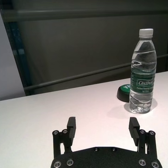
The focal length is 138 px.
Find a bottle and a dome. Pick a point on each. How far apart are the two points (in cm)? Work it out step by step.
Bottle: pixel (144, 71), depth ≈ 35.8 cm
Dome: pixel (124, 92), depth ≈ 47.0 cm
Offset in the image plane ≈ 6.7 cm
Depth offset = 47.0 − 35.8 = 11.2 cm
Straight-line distance = √(offset in the image plane² + depth offset²) = √(6.7² + 11.2²) = 13.1 cm
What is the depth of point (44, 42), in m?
0.89
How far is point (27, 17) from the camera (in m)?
0.62
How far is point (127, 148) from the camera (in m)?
0.30
